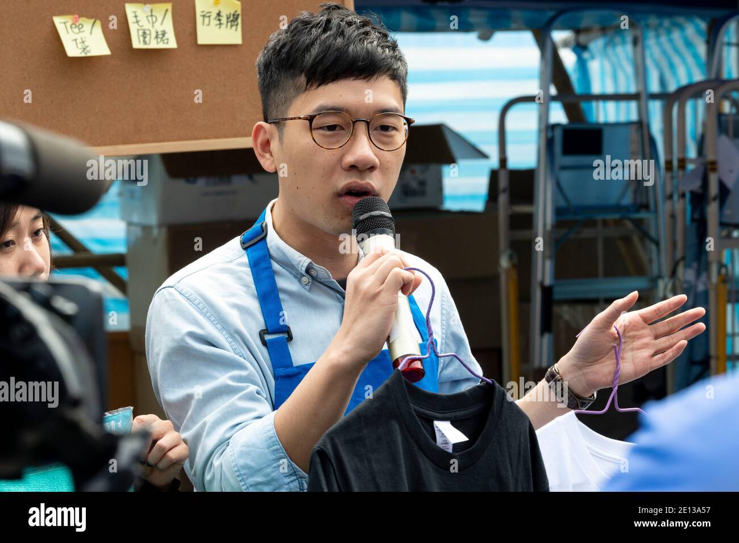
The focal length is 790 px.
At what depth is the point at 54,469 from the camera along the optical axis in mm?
1130

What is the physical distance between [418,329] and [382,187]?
0.22 meters

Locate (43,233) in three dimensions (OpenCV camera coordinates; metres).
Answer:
(-0.54, -0.06, 1.31)

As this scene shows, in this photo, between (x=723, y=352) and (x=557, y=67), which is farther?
(x=557, y=67)

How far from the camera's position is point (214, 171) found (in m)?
2.51

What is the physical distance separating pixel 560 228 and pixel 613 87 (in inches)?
26.3

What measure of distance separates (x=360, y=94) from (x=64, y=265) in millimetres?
1883

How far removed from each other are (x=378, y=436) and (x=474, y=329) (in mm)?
2251

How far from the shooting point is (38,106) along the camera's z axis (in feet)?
4.91

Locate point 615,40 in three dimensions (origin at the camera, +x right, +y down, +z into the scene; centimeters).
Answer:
(106, -100, 340)

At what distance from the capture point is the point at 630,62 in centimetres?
341

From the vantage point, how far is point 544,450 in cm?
119

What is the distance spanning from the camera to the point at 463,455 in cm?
93

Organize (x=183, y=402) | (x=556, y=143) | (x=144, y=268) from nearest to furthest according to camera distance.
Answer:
1. (x=183, y=402)
2. (x=144, y=268)
3. (x=556, y=143)

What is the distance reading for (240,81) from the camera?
63.4 inches

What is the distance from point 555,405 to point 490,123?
2300 millimetres

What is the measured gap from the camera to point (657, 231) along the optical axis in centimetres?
309

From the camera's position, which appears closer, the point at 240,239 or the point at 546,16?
the point at 240,239

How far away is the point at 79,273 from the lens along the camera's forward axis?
2.80 metres

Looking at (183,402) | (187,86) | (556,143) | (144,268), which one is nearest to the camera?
(183,402)

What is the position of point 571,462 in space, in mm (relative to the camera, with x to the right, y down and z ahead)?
(305, 289, 1191)

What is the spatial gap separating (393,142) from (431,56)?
7.31 feet
